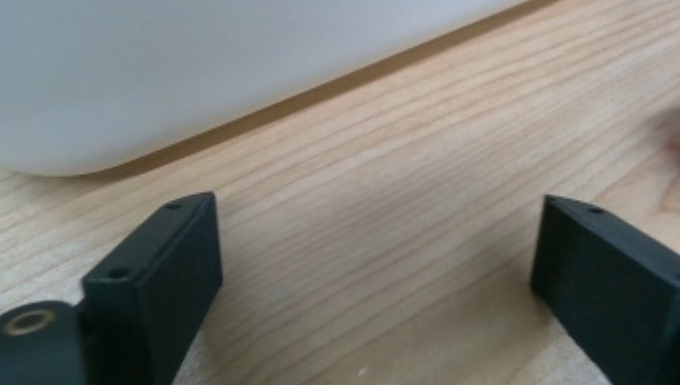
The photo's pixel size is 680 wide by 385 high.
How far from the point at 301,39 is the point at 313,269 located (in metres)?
0.06

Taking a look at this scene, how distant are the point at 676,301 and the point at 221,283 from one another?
0.09m

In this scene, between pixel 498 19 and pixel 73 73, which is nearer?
pixel 73 73

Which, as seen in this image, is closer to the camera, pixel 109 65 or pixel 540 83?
pixel 109 65

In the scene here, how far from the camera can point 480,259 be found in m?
0.11

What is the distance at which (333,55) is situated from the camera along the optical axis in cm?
11.4

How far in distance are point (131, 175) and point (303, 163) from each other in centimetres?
4.6

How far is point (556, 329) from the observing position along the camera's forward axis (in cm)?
9.8

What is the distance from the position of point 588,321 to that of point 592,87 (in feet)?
0.29

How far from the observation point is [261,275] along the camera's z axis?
103 mm

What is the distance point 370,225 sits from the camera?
0.11 metres

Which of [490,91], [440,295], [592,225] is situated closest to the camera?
[592,225]

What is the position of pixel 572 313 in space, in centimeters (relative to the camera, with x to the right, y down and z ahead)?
(4.3, 2.2, 7.9)

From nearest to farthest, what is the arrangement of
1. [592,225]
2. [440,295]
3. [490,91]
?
[592,225] < [440,295] < [490,91]

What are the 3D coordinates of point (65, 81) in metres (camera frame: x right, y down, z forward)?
(-0.054, -0.022, 0.085)

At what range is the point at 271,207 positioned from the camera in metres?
0.11

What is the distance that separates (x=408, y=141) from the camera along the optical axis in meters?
0.12

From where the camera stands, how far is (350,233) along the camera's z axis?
10.9 cm

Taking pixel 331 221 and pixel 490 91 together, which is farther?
pixel 490 91

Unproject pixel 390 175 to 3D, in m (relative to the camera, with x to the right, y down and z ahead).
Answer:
(0.013, -0.005, 0.118)

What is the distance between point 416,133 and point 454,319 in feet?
0.17

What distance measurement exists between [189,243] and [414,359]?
5.4 cm

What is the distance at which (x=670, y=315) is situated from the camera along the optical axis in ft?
0.20
